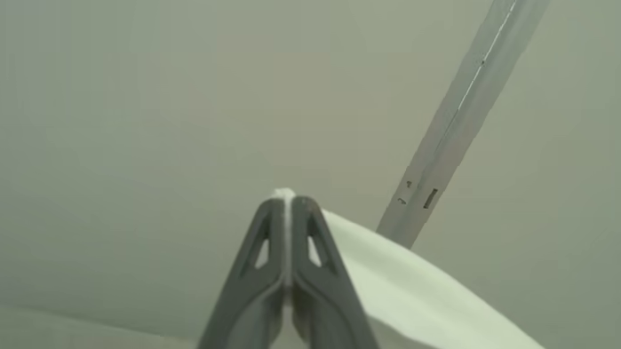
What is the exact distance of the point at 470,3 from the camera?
588 millimetres

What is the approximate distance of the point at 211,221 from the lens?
2.060ft

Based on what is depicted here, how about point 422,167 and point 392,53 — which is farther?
point 422,167

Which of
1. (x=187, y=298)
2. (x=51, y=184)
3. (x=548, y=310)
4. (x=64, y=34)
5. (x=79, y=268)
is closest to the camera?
(x=64, y=34)

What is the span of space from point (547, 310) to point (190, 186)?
691 mm

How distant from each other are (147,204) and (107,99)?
155 millimetres

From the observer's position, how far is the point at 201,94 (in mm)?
557

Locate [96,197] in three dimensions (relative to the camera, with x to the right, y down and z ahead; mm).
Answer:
(-299, 32, 580)

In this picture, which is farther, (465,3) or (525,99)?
(525,99)

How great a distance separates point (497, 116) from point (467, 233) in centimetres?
19.5

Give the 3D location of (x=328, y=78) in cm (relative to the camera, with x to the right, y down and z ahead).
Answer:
(2.3, -12.8, 58.4)

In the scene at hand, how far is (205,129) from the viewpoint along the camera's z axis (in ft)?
1.887

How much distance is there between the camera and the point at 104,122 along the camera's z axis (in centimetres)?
54.6

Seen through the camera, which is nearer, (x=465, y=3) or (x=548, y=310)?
(x=465, y=3)

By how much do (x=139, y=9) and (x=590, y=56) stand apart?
619 millimetres

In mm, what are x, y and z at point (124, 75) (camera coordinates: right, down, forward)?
(-233, -125, 530)

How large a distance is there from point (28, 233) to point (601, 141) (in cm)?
87.1

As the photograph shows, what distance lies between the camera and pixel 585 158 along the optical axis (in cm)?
71.1

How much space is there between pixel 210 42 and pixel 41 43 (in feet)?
0.670

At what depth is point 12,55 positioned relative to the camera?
0.494 metres

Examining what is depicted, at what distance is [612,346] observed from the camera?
904 mm

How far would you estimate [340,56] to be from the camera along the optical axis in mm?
577

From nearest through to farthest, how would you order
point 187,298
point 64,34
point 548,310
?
point 64,34 < point 187,298 < point 548,310
